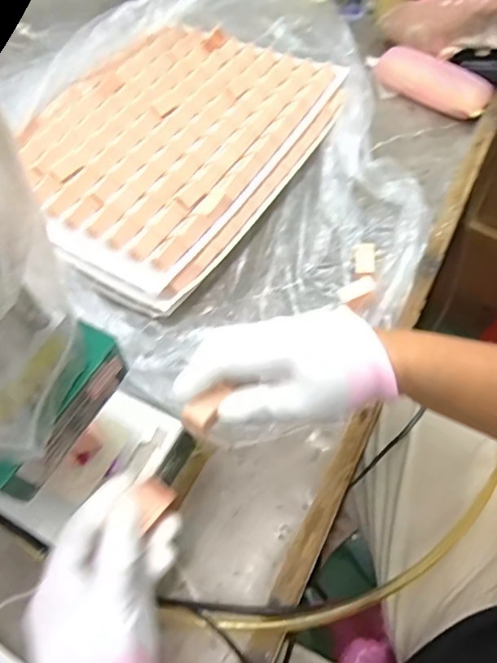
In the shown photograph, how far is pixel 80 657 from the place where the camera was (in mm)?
247

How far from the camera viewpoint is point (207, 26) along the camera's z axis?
0.679 metres

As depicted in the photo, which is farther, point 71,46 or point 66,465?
point 71,46

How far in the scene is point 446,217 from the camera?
52.4cm

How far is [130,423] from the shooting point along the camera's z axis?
397 millimetres

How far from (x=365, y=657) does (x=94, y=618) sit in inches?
15.34

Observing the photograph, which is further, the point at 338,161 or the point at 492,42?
the point at 492,42

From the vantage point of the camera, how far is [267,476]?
0.412 metres

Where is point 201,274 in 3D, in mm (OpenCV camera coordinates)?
(-47, -56, 489)

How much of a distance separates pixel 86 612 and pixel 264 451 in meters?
0.200

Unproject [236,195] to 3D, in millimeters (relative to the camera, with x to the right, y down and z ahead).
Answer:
(-12, -141, 508)

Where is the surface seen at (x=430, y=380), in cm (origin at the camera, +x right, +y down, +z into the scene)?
(11.5, 3.1, 30.9)

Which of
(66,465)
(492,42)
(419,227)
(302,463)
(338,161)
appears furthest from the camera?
(492,42)

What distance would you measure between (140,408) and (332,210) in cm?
30.6

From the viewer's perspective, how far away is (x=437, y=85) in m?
0.642

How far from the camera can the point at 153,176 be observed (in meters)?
0.533

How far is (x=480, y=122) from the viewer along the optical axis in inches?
23.48

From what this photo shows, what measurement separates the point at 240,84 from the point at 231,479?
470 millimetres

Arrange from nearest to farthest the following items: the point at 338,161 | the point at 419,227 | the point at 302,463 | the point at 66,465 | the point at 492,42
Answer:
the point at 66,465 < the point at 302,463 < the point at 419,227 < the point at 338,161 < the point at 492,42

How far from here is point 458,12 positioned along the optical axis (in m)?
0.634

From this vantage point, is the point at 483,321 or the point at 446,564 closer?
the point at 446,564

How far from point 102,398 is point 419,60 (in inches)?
24.30

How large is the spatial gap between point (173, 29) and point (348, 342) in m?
0.596
